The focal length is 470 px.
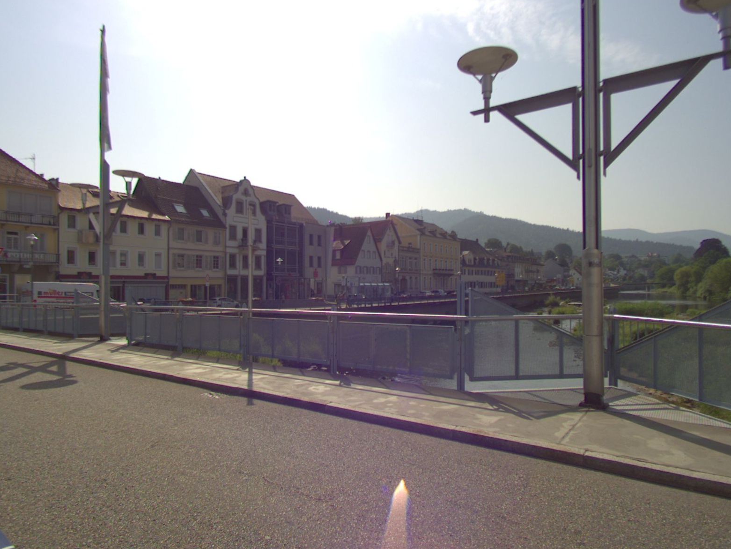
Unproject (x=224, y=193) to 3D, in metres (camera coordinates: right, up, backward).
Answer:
(-18.30, 10.12, -59.34)

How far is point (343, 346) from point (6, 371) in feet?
21.7

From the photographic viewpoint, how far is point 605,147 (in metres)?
5.65

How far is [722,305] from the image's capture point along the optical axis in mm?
5178

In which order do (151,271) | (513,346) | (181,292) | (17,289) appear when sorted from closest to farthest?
1. (513,346)
2. (17,289)
3. (151,271)
4. (181,292)

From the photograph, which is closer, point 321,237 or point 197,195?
point 197,195

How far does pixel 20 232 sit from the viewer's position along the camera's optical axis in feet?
122

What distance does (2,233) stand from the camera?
35.9 meters

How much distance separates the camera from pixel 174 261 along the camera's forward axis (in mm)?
49569

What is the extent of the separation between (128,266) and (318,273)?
30717 mm

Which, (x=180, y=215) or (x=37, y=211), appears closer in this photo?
(x=37, y=211)

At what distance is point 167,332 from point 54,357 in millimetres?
2465

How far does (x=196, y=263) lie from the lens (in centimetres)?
5230

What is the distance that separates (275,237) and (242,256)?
7856 mm

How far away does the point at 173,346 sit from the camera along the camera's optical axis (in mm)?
10411

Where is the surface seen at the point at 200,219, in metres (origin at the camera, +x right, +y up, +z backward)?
(-19.31, 6.17, -53.27)

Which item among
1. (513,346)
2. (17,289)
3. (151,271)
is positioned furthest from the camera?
(151,271)

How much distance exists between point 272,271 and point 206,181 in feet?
47.6

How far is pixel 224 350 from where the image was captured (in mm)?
9417

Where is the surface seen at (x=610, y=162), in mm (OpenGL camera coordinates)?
(2848, 1271, -5650)

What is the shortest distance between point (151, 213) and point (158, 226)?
1.78m

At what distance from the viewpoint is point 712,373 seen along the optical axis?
5.35 metres

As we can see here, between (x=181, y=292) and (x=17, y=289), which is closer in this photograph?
(x=17, y=289)
